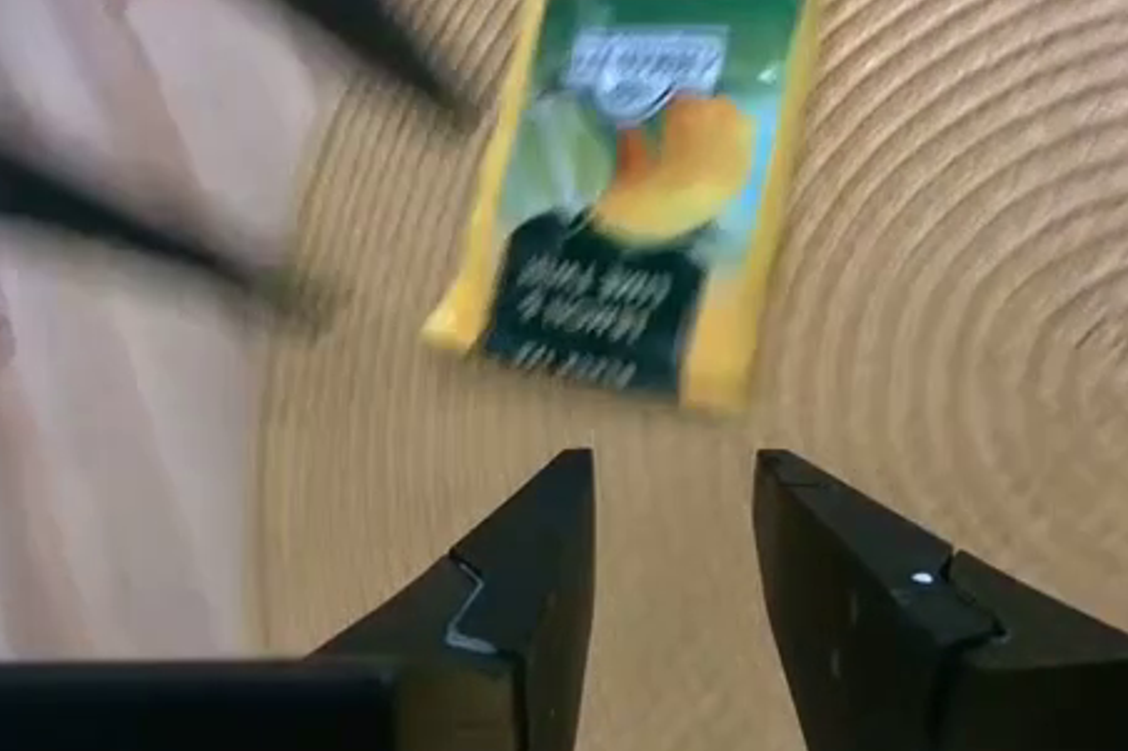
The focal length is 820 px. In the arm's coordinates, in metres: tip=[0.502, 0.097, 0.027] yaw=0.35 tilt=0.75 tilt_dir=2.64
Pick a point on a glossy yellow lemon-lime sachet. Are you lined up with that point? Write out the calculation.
Glossy yellow lemon-lime sachet: at (620, 248)
Spot straight below the gripper: (764, 497)
Gap right in the image ≈ -0.024 m
Gap up in the image ≈ 0.045 m
Image right, in the arm's axes = (cos(yaw), sin(yaw)) = (cos(0.35), sin(0.35)) = (0.939, 0.343)
Image up, in the arm's axes = (-sin(yaw), cos(yaw)) = (-0.343, 0.939)
Move = gap right × image right + gap up × image up = -0.024 × (0.939, 0.343) + 0.045 × (-0.343, 0.939) = (-0.038, 0.034) m
Goal = tip + move = (0.502, 0.097) + (-0.038, 0.034) = (0.464, 0.131) m
Length of the move = √((-0.038)² + 0.034²) = 0.051 m
Lined up (within 0.02 m)? 0.051 ≥ 0.02, so no
